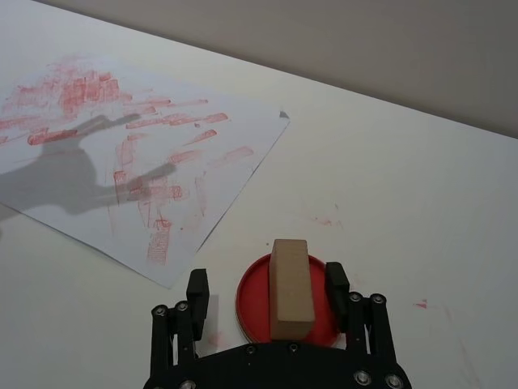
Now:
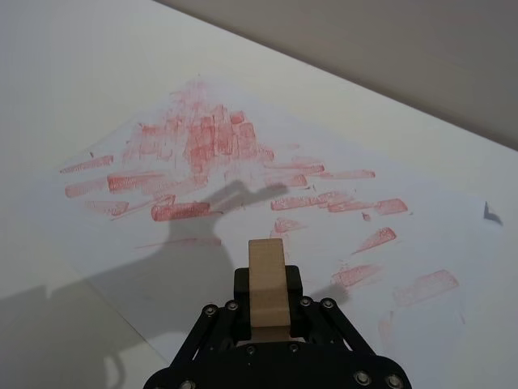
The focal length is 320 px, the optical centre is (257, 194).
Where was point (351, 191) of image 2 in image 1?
[188, 112]
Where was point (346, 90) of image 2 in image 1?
[194, 53]
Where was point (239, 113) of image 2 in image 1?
[106, 74]
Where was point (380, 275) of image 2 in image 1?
[201, 155]
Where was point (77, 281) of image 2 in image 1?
out of view
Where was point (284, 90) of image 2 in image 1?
[145, 56]
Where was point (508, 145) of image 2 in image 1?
[307, 77]
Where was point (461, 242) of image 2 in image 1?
[262, 132]
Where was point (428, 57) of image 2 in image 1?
[241, 20]
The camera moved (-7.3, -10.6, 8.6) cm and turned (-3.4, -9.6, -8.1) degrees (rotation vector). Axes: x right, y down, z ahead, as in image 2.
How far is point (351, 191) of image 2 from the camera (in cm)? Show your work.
In image 1: (188, 112)
Lens distortion: small
With the camera's turn undone = (188, 112) rotated by (3.4, 9.6, 8.1) degrees = (255, 88)
Disparity in y = 88 - 191 = -103 px
Pixels from centre = 88 - 194 = -106 px
Depth = (focal length × move down - pixels from centre × move ahead) / disparity = (320 × (-10.6) - (-106) × 8.6) / (-103) = (-3392 - (-911.6)) / (-103) = -2480.4 / (-103) = 24.1 cm
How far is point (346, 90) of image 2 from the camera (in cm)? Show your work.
In image 1: (194, 53)
Lens distortion: small
With the camera's turn undone = (194, 53) rotated by (3.4, 9.6, 8.1) degrees = (269, 28)
Disparity in x = 269 - 346 = -77 px
Pixels from centre = 269 - 257 = 12 px
Depth = (focal length × move right - pixels from centre × move ahead) / disparity = (320 × (-7.3) - 12 × 8.6) / (-77) = (-2336 - 103.2) / (-77) = -2439.2 / (-77) = 31.7 cm
